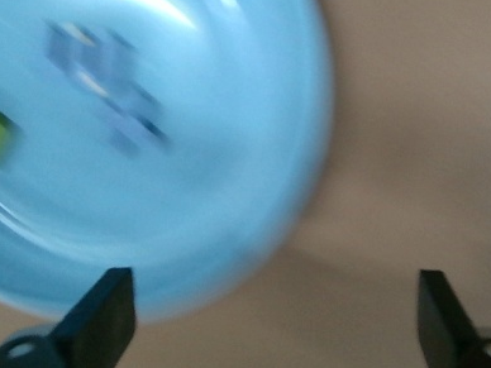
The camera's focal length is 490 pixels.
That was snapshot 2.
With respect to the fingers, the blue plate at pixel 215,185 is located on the left.
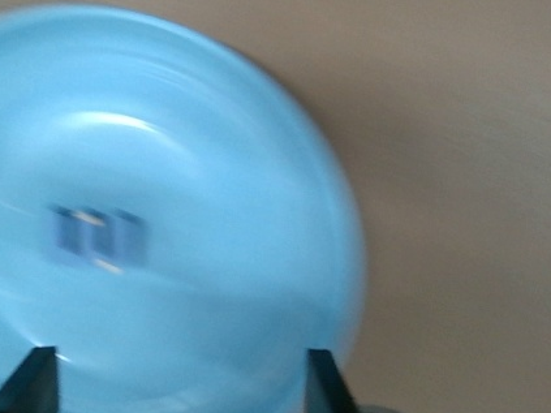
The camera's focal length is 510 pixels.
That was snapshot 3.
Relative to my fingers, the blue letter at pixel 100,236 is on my left.
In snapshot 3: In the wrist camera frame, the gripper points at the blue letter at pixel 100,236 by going up.
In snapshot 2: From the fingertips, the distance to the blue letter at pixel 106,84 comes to 4.6 in.
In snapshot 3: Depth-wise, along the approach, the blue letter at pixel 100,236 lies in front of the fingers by 2.0 in.
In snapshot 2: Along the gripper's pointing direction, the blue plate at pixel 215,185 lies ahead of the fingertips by 2.0 in.
